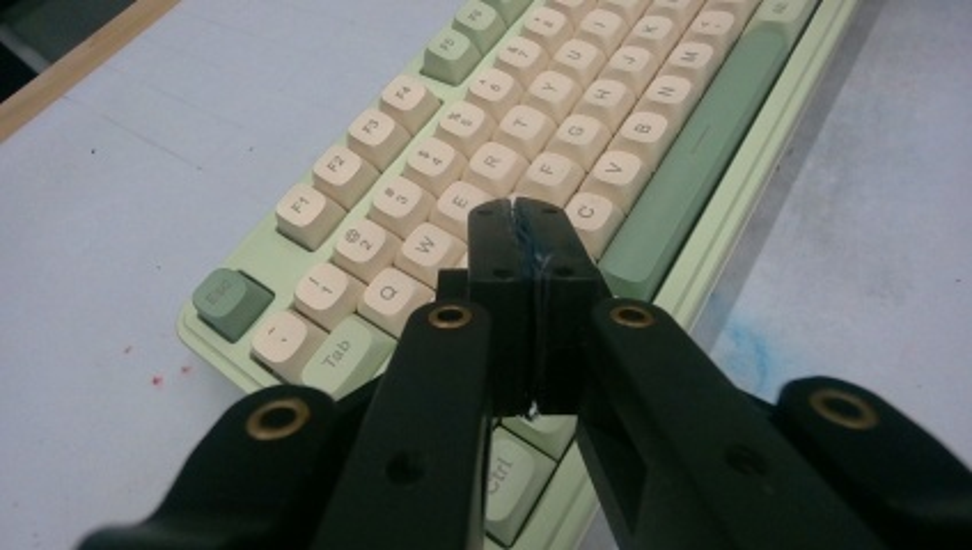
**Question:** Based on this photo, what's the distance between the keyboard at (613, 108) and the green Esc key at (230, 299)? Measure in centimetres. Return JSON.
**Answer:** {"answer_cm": 13.9}

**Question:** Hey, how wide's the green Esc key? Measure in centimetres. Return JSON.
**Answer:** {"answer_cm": 1.9}

